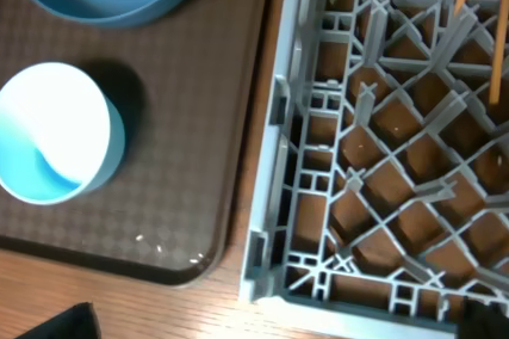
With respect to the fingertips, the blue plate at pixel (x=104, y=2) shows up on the left side of the frame.
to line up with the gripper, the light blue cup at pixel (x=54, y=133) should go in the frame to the right.
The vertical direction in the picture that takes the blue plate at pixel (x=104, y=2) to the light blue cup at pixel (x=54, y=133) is down.
